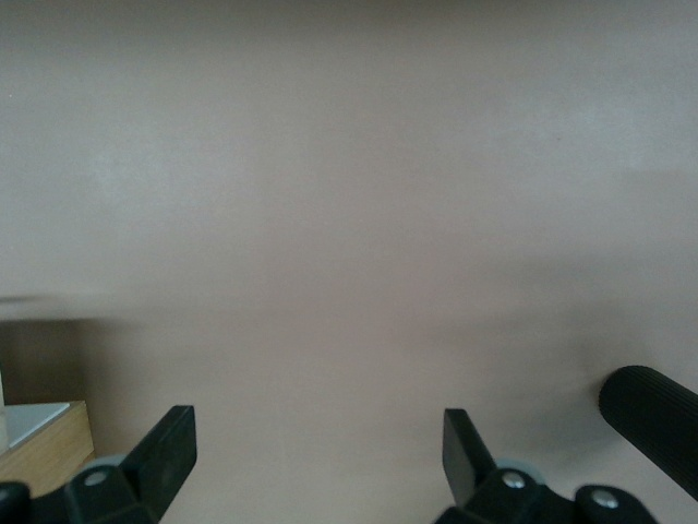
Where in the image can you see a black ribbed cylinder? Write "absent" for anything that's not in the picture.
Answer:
(654, 419)
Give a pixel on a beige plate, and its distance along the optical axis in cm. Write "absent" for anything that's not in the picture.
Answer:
absent
